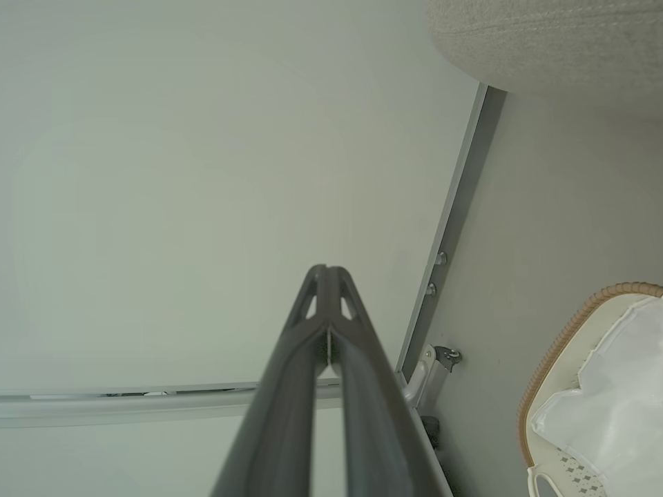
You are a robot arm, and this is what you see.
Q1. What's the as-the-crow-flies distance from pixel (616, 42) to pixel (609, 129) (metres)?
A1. Around 0.410 metres

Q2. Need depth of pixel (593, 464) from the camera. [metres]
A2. Around 0.424 metres

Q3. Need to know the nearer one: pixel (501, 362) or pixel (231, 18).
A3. Pixel (231, 18)

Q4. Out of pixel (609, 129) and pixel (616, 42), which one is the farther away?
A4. Pixel (609, 129)

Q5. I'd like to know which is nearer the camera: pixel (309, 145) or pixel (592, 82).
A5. Pixel (592, 82)

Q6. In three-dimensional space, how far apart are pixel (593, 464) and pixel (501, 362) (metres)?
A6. Around 0.288 metres

